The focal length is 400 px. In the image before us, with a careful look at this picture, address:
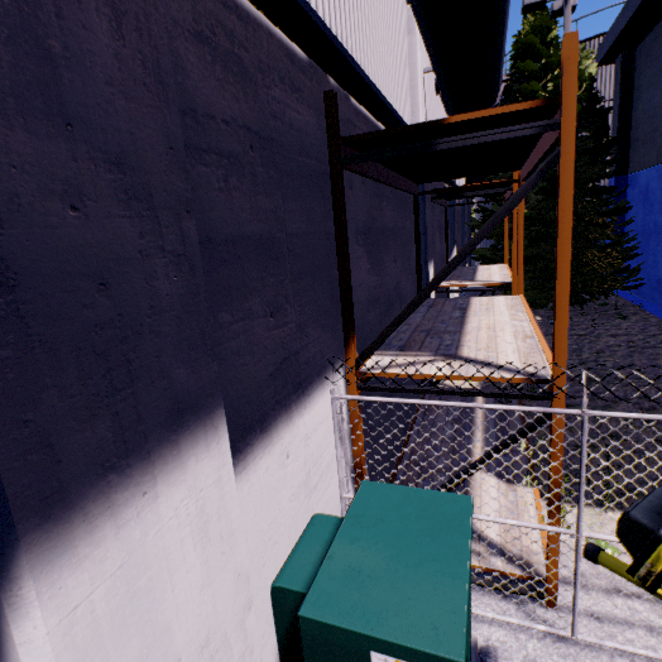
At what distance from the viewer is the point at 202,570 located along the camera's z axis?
68.2 inches

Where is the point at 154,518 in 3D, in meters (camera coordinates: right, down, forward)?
(-0.65, 0.69, 1.48)

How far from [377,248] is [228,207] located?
332 cm

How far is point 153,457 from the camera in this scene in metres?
1.47

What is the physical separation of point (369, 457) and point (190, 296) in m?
3.86

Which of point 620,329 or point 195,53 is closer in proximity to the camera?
point 195,53

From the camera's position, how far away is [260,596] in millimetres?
2587

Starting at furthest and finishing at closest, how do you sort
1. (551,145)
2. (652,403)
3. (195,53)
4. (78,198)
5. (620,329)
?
(620,329), (652,403), (551,145), (195,53), (78,198)

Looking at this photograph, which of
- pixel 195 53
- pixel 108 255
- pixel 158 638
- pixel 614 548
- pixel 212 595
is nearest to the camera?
pixel 108 255

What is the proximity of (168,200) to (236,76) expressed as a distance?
1259mm

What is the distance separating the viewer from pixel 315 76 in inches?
134

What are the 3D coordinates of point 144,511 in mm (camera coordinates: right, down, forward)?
(-664, 639, 1433)

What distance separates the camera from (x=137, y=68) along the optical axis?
1390 millimetres

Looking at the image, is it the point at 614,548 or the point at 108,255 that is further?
the point at 614,548

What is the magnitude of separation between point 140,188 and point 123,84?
338 millimetres

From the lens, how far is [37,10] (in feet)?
3.52

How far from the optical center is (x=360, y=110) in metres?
4.63

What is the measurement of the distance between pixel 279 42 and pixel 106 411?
277cm

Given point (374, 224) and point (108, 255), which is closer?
point (108, 255)

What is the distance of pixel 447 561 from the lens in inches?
99.5

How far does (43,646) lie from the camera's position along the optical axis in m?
1.12

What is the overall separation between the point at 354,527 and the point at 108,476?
6.67ft

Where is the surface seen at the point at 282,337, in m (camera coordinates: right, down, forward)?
(-0.35, 0.05, 2.85)
